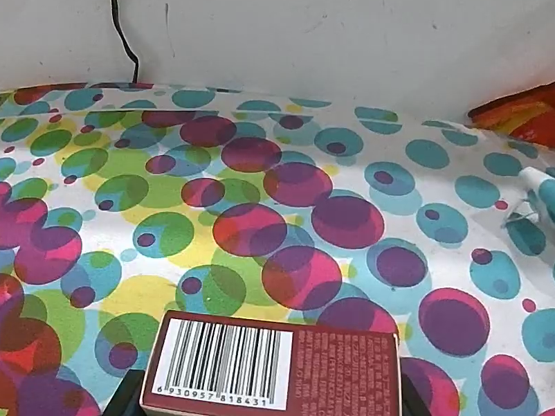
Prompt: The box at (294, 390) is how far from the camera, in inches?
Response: I'd say 3.7 in.

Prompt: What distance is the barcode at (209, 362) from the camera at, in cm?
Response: 9.8 cm from the camera.

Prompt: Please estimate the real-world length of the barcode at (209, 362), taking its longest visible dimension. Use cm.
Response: My estimate is 3.1 cm.

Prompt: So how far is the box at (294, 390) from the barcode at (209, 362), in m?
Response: 0.021 m

